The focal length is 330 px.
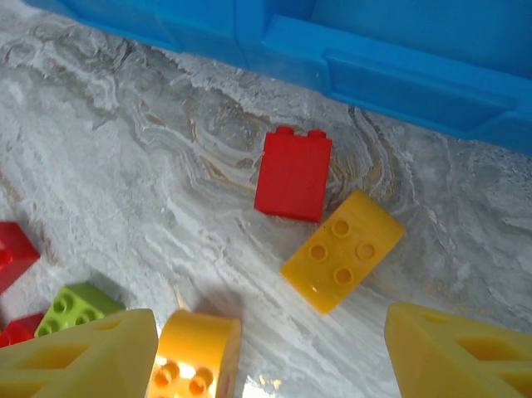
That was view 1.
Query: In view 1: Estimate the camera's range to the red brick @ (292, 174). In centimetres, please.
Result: It's 15.1 cm away.
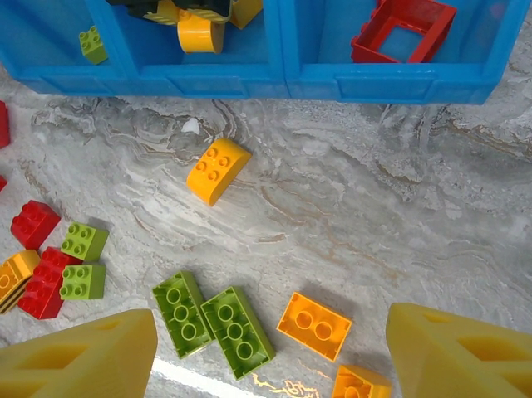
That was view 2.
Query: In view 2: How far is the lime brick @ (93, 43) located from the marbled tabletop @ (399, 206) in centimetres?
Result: About 38.1 cm apart.
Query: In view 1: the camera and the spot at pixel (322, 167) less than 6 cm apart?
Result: no
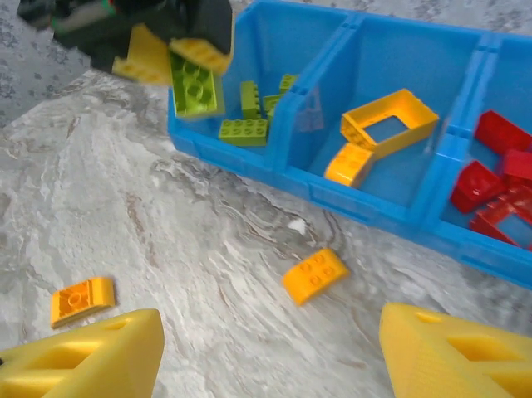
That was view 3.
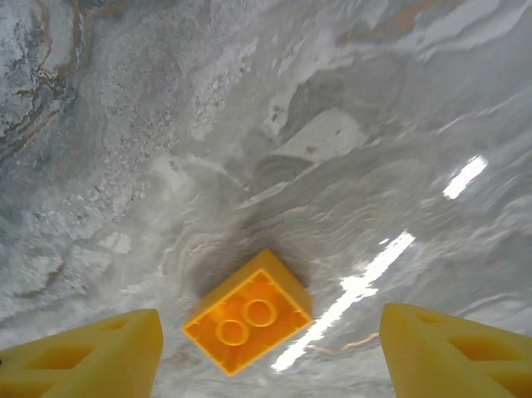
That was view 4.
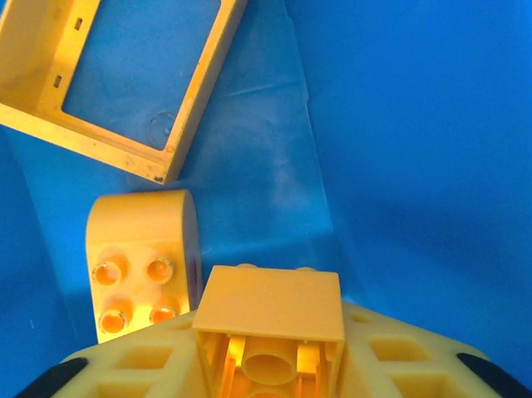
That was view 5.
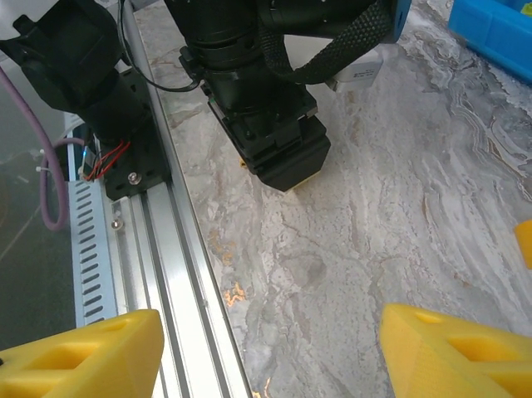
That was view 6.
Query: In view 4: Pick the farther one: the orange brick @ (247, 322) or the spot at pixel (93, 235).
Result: Farther: the spot at pixel (93, 235)
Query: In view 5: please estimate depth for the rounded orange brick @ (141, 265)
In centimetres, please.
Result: Somewhere near 10.7 cm.
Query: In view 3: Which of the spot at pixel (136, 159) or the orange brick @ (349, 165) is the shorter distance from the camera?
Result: Going with the orange brick @ (349, 165).
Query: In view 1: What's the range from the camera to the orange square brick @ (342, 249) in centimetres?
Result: I'd say 15.5 cm.
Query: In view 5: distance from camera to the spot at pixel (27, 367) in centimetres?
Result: Looks like 12.8 cm.
